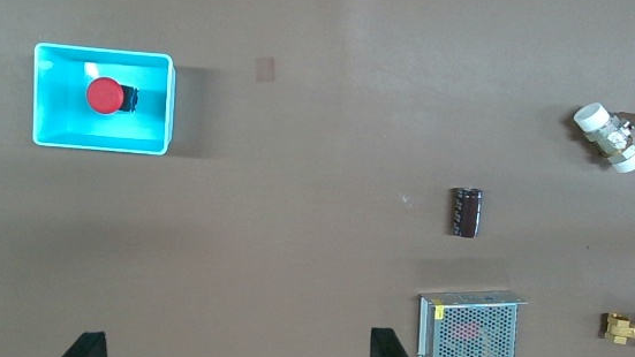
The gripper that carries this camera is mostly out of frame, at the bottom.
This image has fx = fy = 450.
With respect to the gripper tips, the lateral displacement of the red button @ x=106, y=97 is 16 cm to the left.
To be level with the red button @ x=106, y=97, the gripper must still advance 31 cm.
